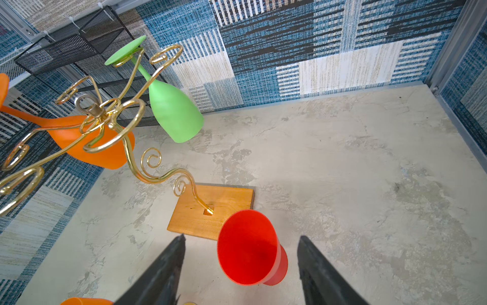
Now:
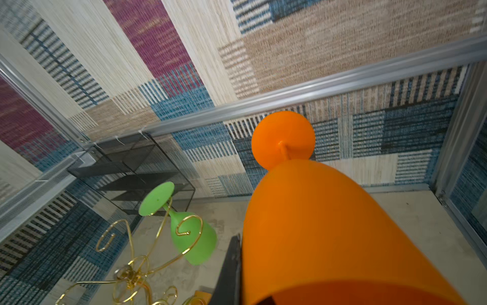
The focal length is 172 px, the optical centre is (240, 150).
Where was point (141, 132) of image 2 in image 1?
[102, 6]
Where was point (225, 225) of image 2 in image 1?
[213, 133]
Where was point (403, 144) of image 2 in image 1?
[412, 25]
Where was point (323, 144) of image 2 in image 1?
[324, 30]
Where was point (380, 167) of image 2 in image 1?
[380, 61]
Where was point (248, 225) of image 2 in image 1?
moved
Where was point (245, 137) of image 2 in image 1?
[234, 22]
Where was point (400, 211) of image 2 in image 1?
[392, 104]
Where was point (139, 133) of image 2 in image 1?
[100, 8]
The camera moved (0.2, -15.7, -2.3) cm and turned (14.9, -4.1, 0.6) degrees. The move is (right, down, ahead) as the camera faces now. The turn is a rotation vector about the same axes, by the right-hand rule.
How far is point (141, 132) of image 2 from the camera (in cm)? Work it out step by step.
In image 1: (102, 6)
Lens distortion: small, but non-square pixels can throw off triangulation
Estimated depth: about 55.4 cm
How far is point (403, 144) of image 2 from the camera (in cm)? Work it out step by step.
In image 1: (412, 25)
Lens distortion: small, but non-square pixels can throw off triangulation
Estimated depth: about 46.1 cm
